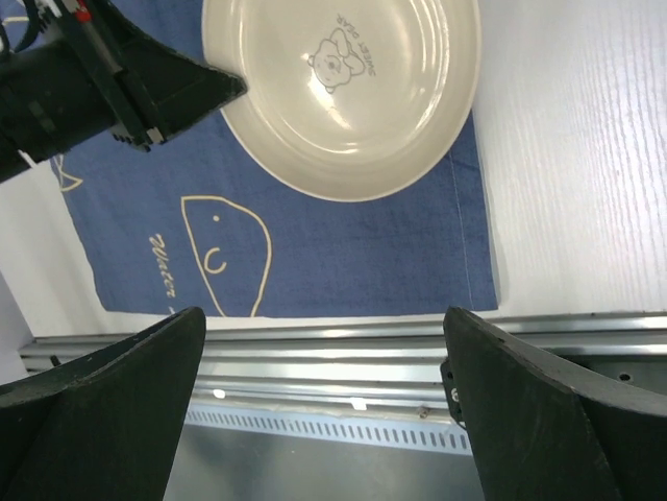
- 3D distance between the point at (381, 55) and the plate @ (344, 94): 4 cm
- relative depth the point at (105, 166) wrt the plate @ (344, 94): 20 cm
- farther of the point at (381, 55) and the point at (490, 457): the point at (381, 55)
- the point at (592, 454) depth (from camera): 7 cm
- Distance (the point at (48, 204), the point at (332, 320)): 45 cm
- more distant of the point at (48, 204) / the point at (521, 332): the point at (48, 204)
